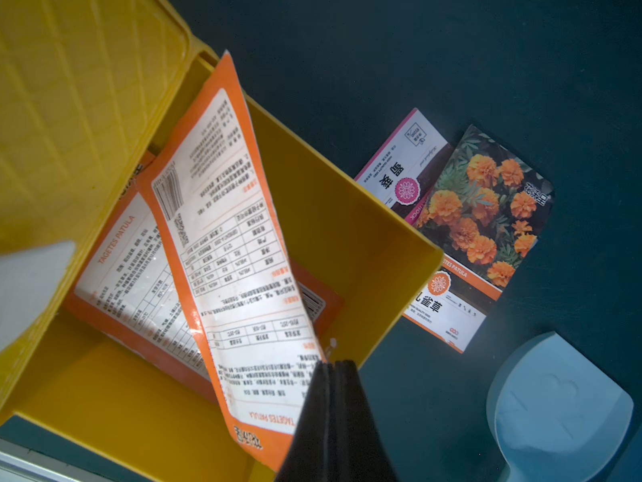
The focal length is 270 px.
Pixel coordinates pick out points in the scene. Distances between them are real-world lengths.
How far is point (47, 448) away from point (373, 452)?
1.221 feet

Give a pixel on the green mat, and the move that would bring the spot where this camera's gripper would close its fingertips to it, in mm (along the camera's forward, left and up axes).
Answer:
[563,83], offset (147, -220, 184)

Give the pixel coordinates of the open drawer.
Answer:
(354, 250)

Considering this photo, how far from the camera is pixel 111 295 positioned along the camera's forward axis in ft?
0.589

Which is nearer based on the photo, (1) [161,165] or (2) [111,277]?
(1) [161,165]

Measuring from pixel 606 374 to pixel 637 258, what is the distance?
122mm

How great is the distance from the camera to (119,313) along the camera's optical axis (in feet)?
0.599

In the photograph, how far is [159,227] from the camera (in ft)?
0.485

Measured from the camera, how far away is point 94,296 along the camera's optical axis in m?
0.179

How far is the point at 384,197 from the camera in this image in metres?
0.257

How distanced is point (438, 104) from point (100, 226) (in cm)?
26.5

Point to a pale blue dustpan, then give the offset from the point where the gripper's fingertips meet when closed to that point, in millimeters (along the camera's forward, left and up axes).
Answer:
[559, 400], offset (200, -252, -113)

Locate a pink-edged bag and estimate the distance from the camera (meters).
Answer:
(400, 167), 0.253 meters

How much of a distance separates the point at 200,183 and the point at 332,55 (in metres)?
0.188

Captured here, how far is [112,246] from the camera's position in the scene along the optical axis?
17.2 cm

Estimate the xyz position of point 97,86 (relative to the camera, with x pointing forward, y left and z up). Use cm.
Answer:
(7.7, 6.5, 4.2)

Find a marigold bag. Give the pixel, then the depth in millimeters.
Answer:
(480,217), 257 millimeters

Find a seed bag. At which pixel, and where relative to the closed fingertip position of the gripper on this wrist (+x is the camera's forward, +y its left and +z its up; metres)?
(230, 258), offset (0.015, 0.043, 0.041)

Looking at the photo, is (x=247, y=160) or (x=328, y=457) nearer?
(x=328, y=457)

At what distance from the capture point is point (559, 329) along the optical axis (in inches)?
11.32

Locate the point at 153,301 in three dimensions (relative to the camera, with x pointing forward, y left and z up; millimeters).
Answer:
(182, 111, -37)

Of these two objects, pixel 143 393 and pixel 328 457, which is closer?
pixel 328 457

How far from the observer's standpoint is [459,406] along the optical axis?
0.981ft
